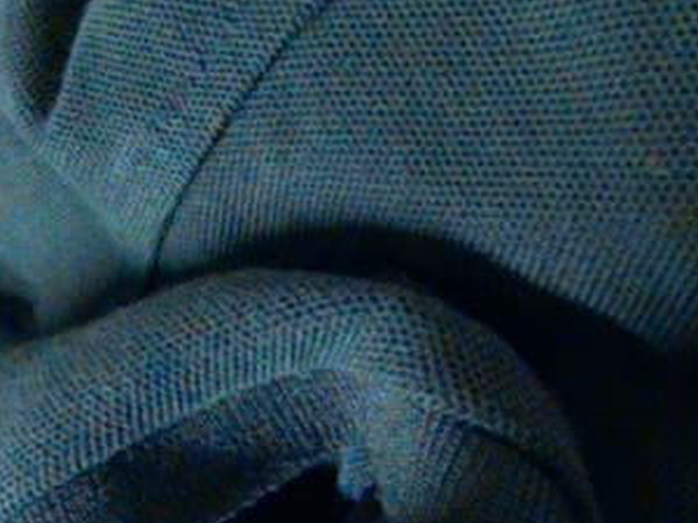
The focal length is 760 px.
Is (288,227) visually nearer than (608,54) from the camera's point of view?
No

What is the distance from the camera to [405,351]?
73 millimetres

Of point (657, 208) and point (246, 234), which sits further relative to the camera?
point (246, 234)

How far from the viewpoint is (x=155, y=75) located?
0.299 ft

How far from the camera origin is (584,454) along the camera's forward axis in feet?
0.272

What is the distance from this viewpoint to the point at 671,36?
2.50 inches

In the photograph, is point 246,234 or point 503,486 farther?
point 246,234

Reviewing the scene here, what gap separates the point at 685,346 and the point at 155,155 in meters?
0.064

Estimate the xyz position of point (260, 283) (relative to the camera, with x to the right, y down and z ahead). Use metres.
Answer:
(-0.009, 0.002, 0.081)

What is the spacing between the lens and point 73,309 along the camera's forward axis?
5.16 inches

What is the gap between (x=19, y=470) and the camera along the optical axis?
0.265 ft

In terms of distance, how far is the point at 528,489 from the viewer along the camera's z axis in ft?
0.228

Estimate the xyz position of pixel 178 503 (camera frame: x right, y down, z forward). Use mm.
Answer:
(-18, 25, 80)

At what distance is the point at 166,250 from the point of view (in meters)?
0.099

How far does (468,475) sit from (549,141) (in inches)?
1.28

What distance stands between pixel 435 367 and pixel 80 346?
0.041 m

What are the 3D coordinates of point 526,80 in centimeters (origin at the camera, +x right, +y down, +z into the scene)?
(1.7, -1.7, 7.2)

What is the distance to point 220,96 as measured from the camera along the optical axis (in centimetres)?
8.7

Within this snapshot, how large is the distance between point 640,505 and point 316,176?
0.051 metres

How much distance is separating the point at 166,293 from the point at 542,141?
4.4 centimetres
